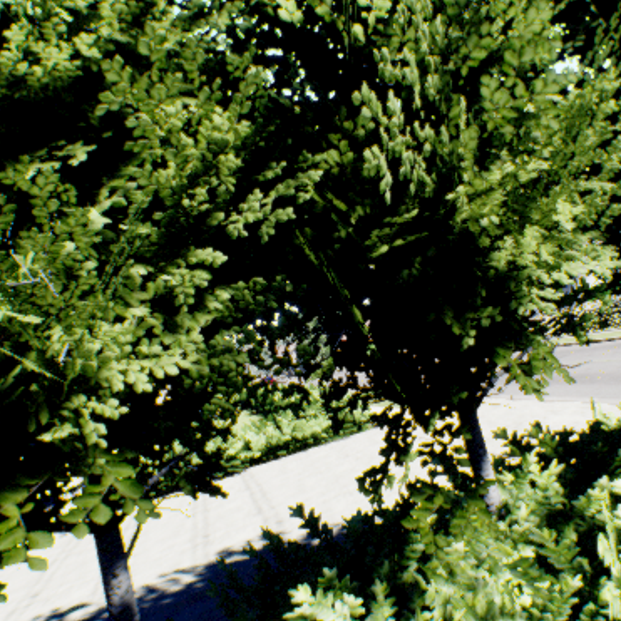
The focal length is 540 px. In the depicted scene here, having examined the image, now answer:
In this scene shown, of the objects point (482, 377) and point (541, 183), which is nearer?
point (541, 183)

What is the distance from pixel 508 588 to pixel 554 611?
42 cm

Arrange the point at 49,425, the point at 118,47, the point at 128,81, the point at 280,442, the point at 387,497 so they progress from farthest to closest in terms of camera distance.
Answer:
1. the point at 280,442
2. the point at 387,497
3. the point at 118,47
4. the point at 49,425
5. the point at 128,81

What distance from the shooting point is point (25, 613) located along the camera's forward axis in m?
8.62

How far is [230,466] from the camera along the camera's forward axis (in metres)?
15.7

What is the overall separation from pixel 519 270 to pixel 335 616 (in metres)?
2.26

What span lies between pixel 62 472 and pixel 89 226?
3.85ft

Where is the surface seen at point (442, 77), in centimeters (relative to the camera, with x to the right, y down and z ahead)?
(73, -127, 280)

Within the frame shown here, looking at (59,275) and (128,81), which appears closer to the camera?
(128,81)

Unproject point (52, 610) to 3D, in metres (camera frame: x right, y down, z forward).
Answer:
(-3.68, 4.30, 8.41)

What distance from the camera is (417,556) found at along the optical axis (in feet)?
11.2

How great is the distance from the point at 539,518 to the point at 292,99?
11.2 ft

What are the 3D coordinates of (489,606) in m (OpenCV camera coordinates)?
(1.09, 1.78, 3.26)

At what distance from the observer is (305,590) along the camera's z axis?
3187mm

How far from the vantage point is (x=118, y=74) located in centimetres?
221

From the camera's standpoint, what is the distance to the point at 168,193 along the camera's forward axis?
271 cm

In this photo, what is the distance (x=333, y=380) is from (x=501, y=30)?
2411 mm

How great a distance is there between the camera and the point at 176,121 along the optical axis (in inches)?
107

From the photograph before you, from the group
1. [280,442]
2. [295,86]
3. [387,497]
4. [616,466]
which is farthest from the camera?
[280,442]

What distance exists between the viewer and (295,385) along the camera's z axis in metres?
2.85

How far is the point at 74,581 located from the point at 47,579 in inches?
35.9

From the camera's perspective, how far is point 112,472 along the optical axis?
2722mm
